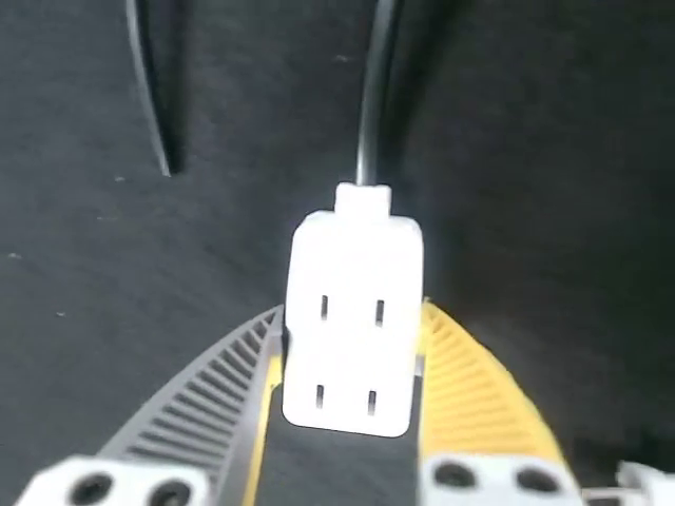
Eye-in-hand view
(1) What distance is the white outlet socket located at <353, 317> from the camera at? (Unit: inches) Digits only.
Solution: 4.0
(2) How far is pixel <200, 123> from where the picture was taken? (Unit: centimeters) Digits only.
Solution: 11.3
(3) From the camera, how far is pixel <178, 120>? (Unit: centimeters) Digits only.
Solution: 11.4
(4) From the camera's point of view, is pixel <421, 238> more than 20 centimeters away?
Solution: no
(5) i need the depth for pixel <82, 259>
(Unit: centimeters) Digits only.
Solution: 12.9
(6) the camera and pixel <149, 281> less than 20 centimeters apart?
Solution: yes
